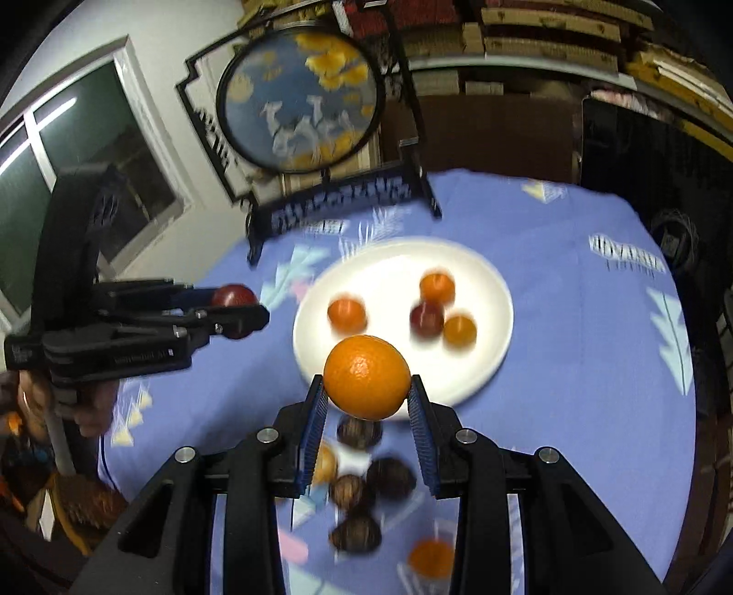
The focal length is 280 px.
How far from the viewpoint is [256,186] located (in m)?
1.403

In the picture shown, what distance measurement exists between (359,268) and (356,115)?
281mm

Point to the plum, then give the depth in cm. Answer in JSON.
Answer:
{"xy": [233, 296], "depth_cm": 17.4}

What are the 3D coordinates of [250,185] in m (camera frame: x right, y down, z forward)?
(-0.660, -0.709, 1.373)

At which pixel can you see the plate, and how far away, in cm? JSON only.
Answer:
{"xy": [495, 293], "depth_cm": 30.6}

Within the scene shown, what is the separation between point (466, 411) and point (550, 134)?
3.533 ft

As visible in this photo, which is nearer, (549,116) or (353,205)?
(353,205)

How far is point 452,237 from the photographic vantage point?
43.5 centimetres

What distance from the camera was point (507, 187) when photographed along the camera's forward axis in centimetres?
50.1

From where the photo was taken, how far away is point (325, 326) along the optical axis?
355 mm

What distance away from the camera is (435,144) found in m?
1.016

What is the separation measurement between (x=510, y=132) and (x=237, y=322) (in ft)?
3.758

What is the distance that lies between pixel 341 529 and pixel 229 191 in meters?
0.582

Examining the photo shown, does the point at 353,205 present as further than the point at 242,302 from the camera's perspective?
Yes

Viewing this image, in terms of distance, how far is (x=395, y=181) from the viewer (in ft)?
1.664

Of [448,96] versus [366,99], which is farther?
[448,96]

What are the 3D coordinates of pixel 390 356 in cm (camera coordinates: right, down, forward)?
(0.8, 1.8, 10.9)

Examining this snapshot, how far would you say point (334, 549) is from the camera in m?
0.185

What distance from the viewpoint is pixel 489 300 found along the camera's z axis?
1.014ft
